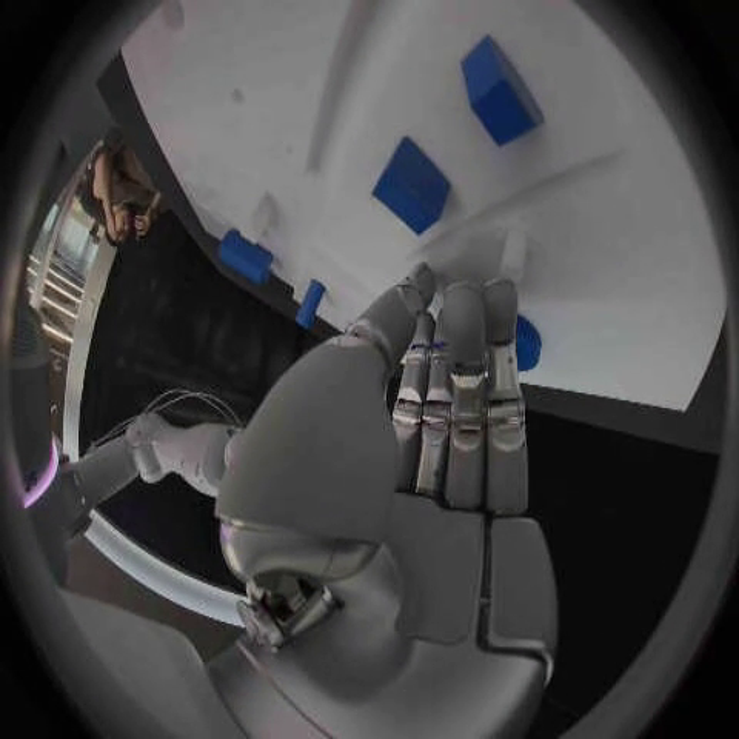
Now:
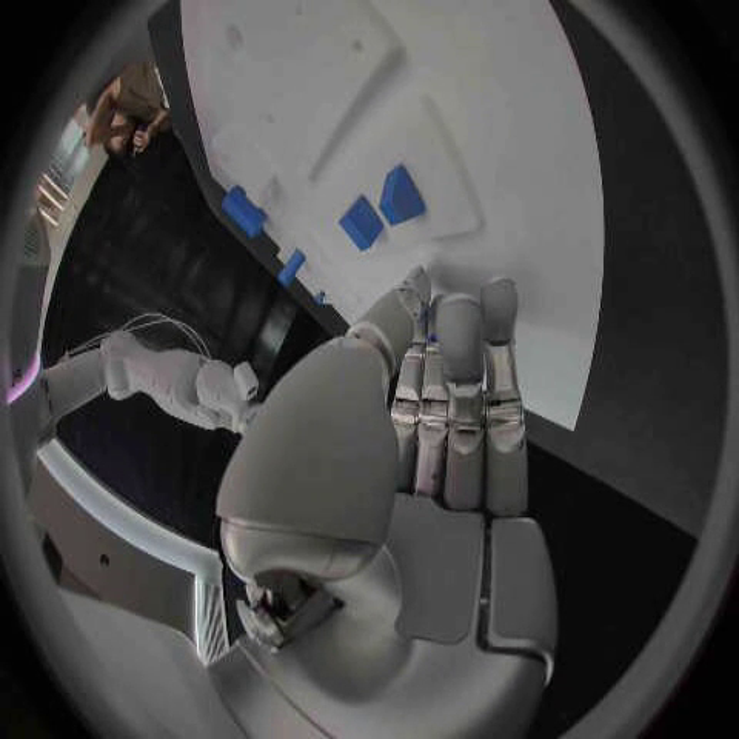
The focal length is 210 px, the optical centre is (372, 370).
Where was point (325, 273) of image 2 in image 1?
[355, 300]
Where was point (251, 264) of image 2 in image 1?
[272, 316]
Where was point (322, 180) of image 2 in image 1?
[329, 156]
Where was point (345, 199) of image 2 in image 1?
[371, 167]
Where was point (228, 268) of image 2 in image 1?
[250, 327]
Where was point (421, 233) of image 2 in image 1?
[522, 173]
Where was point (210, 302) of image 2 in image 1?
[237, 365]
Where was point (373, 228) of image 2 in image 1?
[438, 187]
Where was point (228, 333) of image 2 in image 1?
[261, 391]
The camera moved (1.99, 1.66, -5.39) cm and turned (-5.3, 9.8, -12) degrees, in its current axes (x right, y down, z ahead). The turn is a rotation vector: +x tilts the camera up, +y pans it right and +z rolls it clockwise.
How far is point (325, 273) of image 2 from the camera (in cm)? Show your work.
Match in image 1: (355, 300)
Lens distortion: too large to triangulate
Estimated depth ≈ 24.2 cm
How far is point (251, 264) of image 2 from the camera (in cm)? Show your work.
Match in image 1: (272, 316)
Lens distortion: too large to triangulate
Estimated depth ≈ 68.2 cm
